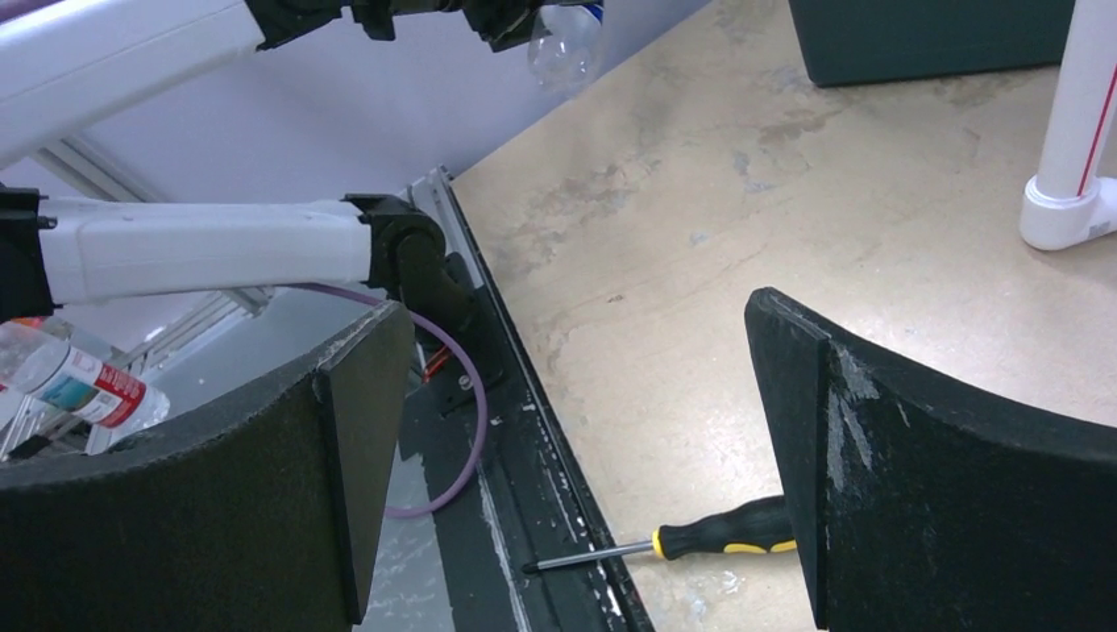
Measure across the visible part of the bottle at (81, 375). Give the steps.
Real span ≈ 6.7 cm
Endpoints: (66, 410), (90, 355)
Apparent span = sqrt((90 - 66)^2 + (410 - 355)^2) = 60 px
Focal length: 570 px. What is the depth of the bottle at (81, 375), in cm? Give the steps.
Distance = focal length * real span / apparent span = 570 * 6.7 / 60 = 63.6 cm
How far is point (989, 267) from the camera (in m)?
0.383
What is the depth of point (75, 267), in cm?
33.8
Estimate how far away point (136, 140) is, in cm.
59.1
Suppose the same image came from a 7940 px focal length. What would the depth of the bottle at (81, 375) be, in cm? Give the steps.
Distance = focal length * real span / apparent span = 7940 * 6.7 / 60 = 886.6 cm
